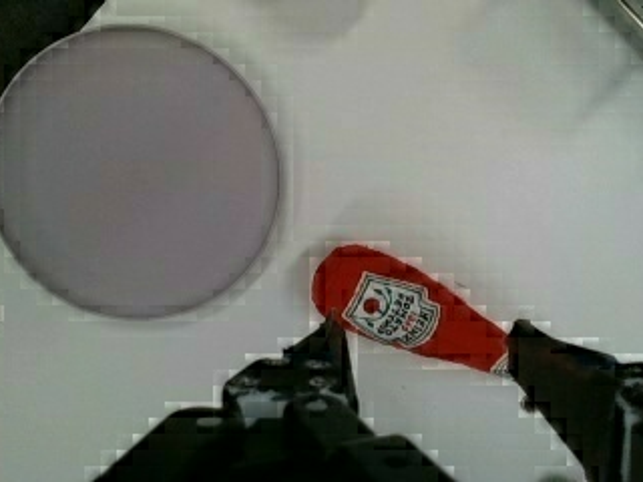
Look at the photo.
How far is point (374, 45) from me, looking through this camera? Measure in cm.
53 centimeters
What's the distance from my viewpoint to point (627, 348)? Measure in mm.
537 millimeters
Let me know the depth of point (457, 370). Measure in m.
0.53 meters
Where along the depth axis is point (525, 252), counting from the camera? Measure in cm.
54 centimeters
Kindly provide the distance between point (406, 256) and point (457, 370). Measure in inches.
4 inches
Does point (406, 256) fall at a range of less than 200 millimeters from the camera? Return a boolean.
false
